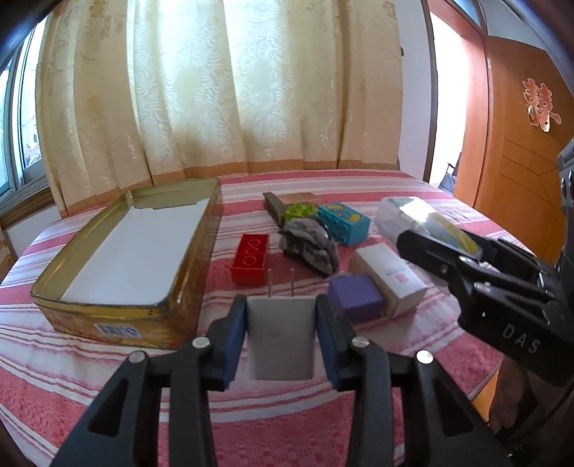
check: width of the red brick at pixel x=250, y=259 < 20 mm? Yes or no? No
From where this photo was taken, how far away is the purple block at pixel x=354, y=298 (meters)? 0.168 m
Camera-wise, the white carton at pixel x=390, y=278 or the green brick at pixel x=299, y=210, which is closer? The white carton
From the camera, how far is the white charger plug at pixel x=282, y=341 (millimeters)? 107 mm
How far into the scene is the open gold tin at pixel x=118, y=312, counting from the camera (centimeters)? 11.4 cm
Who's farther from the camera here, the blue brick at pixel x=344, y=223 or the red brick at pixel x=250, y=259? The blue brick
